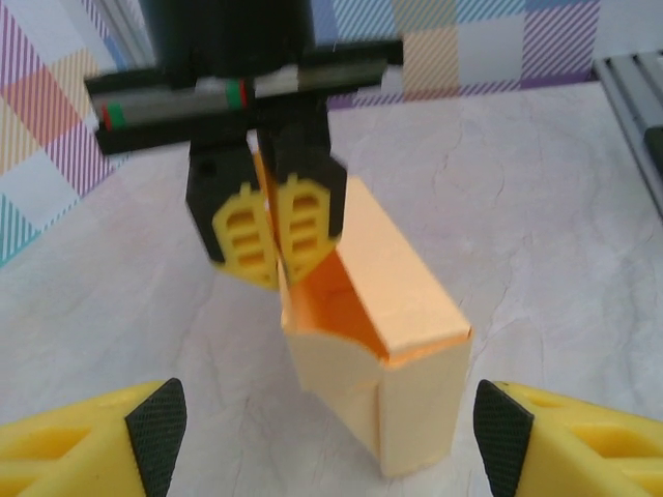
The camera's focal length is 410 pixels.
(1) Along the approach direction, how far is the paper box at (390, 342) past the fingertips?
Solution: 5.9 cm
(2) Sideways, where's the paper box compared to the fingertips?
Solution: right: 2.4 cm
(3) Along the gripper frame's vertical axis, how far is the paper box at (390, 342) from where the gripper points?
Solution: down: 3.0 cm
